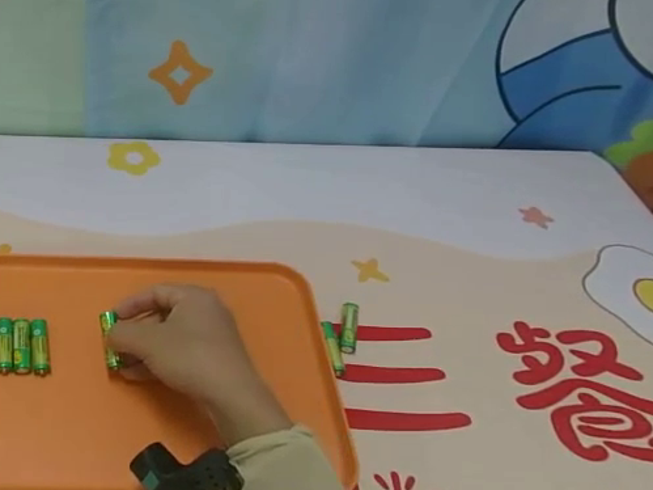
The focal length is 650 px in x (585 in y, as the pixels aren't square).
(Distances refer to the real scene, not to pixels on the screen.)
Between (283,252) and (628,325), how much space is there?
301 mm

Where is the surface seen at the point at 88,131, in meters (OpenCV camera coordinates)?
(-0.247, -0.134, 0.656)

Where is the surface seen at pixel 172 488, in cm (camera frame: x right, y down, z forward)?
(-9.4, 16.8, 41.2)

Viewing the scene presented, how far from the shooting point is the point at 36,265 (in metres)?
0.530

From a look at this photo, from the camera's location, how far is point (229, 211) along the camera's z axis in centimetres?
64.8

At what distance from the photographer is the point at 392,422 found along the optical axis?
54.8 cm

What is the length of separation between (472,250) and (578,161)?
22.6 cm

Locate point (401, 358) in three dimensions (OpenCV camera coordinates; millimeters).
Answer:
(55, 102, 595)

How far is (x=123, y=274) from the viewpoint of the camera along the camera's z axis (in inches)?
21.87

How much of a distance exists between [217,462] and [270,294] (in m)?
0.189

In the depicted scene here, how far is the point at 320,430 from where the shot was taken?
0.518 meters

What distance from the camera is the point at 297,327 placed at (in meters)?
0.568

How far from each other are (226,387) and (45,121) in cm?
39.3

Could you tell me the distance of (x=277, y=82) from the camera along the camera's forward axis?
669 mm

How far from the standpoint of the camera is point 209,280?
572mm

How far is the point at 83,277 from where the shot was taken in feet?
1.767
